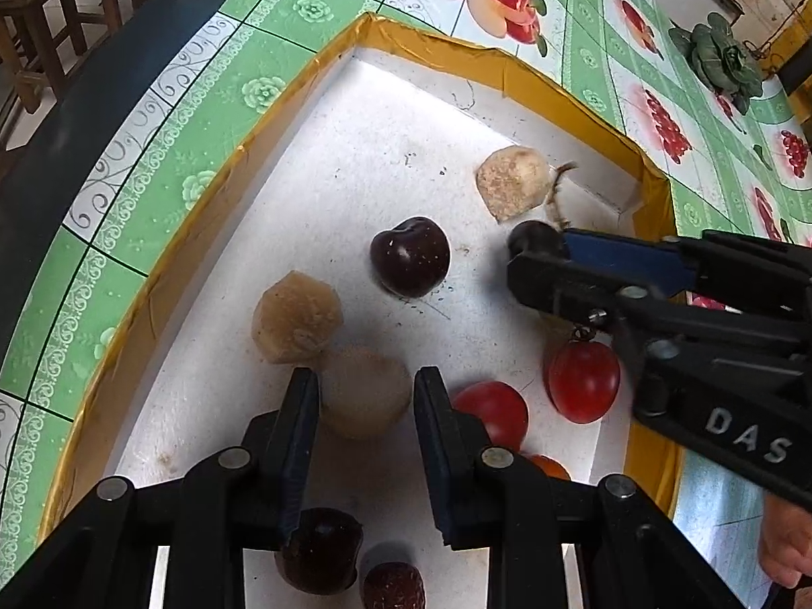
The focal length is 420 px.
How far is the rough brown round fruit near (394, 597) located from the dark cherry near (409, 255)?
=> The distance is about 4.6 in.
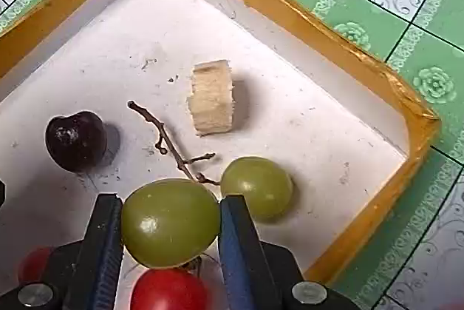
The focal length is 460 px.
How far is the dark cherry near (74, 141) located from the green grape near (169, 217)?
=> The distance is about 4.0 in.
